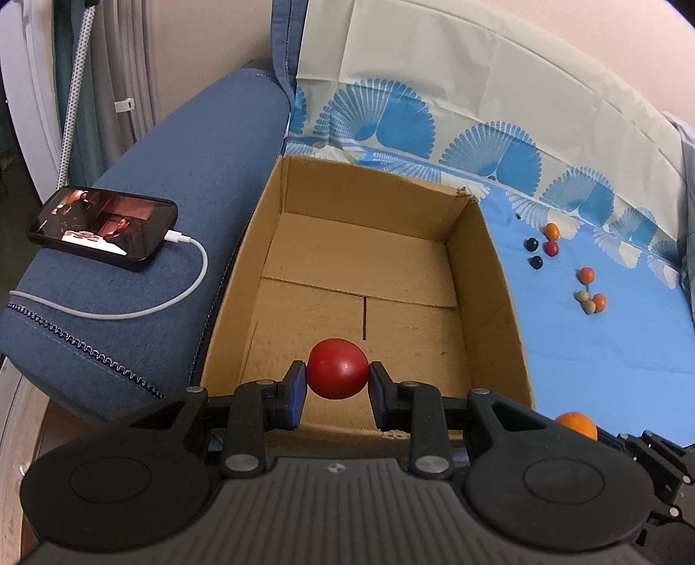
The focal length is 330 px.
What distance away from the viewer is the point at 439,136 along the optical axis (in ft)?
2.059

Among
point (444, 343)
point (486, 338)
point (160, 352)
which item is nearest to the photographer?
point (160, 352)

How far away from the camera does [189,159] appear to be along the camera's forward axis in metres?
0.331

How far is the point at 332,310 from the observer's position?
39.1 centimetres

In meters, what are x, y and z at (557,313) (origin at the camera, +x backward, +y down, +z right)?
(-0.486, 0.041, 0.395)

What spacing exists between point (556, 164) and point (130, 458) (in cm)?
89.7

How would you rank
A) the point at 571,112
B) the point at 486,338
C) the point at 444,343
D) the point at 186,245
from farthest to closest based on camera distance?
the point at 571,112 > the point at 444,343 > the point at 486,338 > the point at 186,245

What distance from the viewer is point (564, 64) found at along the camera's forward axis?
1.515 ft

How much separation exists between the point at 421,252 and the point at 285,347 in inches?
10.05

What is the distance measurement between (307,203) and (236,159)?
0.125m

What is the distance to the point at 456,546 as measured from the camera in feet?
0.119

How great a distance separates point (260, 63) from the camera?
614 millimetres

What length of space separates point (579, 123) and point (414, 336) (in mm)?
700

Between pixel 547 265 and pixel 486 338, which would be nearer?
pixel 486 338

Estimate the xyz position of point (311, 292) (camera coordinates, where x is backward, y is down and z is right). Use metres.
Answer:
(-0.401, 0.002, -0.034)

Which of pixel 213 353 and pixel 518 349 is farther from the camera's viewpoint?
pixel 518 349

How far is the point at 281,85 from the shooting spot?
0.556m

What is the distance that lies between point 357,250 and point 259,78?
1.419 feet

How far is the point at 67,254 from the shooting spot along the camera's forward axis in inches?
8.16

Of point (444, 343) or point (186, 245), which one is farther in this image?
point (444, 343)

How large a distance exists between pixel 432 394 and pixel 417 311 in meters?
0.323

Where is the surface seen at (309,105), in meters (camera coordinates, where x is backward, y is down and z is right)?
(-0.587, -0.383, -0.060)

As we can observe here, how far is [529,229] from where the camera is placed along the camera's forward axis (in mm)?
616
